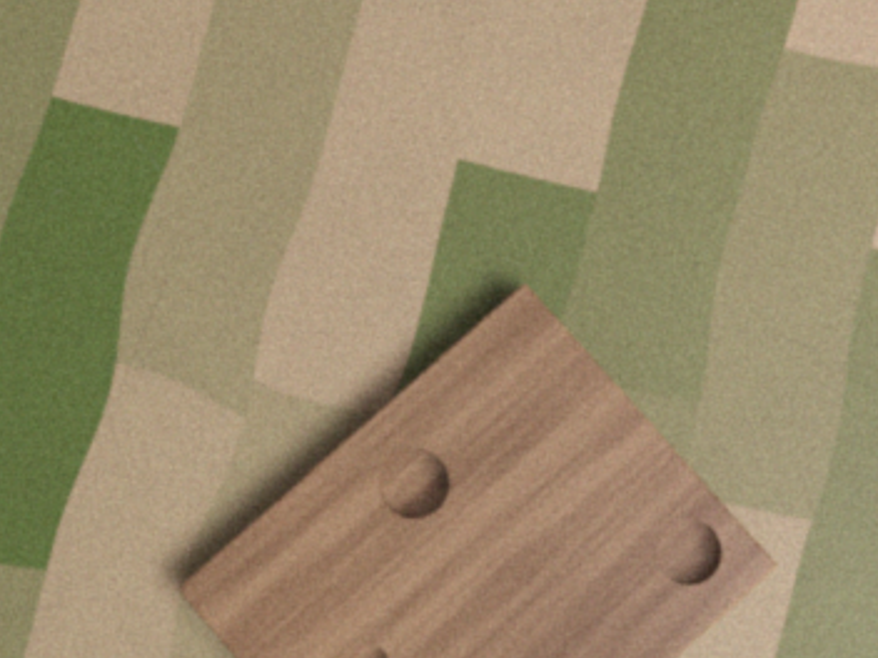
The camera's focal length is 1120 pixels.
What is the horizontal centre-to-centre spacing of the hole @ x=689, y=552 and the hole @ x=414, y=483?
6.1 centimeters

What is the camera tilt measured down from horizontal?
85°

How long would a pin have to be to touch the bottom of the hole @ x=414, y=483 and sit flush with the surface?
0.5 centimeters

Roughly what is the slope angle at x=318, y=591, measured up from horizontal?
0°

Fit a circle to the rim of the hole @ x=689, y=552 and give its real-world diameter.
1.4 centimeters

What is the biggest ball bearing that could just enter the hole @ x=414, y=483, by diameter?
1.5 centimeters

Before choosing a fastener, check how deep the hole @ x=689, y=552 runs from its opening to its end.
0.4 centimeters

